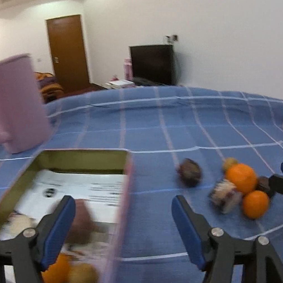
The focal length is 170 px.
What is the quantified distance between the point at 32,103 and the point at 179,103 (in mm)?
348

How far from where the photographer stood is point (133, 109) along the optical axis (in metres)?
0.41

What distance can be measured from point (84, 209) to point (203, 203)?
14.3cm

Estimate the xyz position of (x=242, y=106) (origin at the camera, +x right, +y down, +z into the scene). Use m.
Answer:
(0.283, -0.102, 0.412)

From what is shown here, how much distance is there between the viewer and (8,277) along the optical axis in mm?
94

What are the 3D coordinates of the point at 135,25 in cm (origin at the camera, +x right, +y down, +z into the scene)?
(-3.0, -157.3, 193.6)

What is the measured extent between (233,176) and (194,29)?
155.3 centimetres

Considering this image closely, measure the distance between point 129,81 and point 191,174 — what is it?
213.0 centimetres

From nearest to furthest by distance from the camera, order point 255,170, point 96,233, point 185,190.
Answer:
point 96,233, point 185,190, point 255,170

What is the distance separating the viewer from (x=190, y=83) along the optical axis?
1.59 meters

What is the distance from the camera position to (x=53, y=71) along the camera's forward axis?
3495mm

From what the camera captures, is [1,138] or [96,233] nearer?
[96,233]

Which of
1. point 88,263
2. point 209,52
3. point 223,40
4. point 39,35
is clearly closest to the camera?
point 88,263

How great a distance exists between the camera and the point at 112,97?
42.6cm

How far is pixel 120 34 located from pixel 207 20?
1640mm

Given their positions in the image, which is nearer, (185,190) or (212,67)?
(185,190)

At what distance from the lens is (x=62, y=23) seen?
308.0cm

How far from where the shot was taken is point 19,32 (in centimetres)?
257.7

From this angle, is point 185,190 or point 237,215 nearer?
point 237,215

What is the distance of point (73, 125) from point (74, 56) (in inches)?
162.50

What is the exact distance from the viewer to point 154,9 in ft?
5.00

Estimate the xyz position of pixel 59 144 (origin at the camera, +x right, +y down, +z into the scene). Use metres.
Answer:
(-0.174, 0.005, 0.333)

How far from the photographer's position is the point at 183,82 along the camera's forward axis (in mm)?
1663
